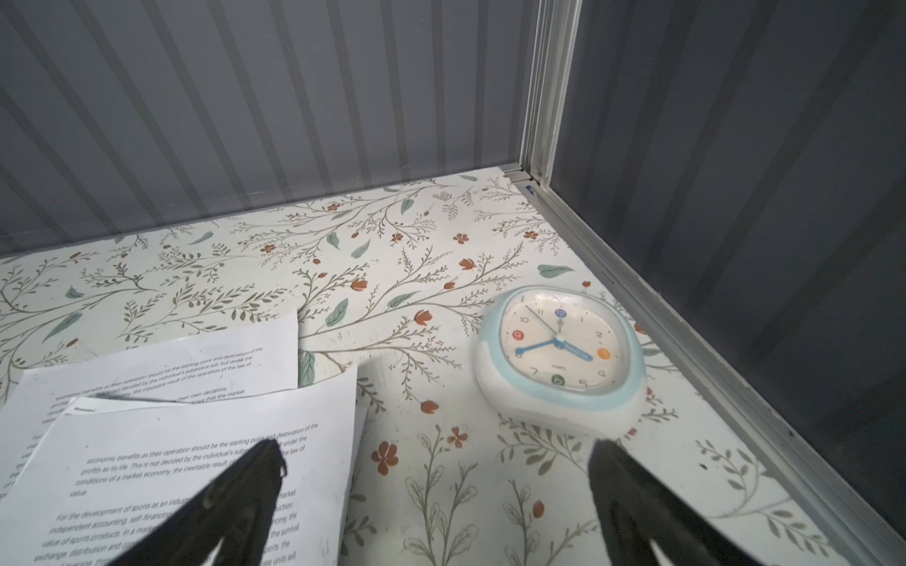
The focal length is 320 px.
Prompt: How far left/right must the TCP travel to sit in line with the clock located at (558, 353), in centimetres? Return JSON. Positive means right.
Response: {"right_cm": 7.7}

Prompt: Depth reading at the clock located at (558, 353), in centimetres? Return JSON.
Response: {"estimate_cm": 19.6}

